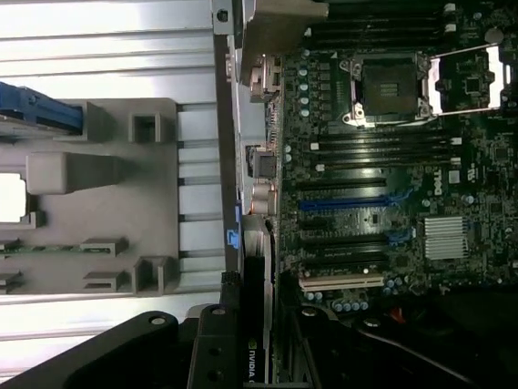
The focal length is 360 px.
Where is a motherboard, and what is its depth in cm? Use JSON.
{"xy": [394, 133], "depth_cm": 37.5}
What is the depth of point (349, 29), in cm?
36.9
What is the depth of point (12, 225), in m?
0.367
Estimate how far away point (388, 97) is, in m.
0.373
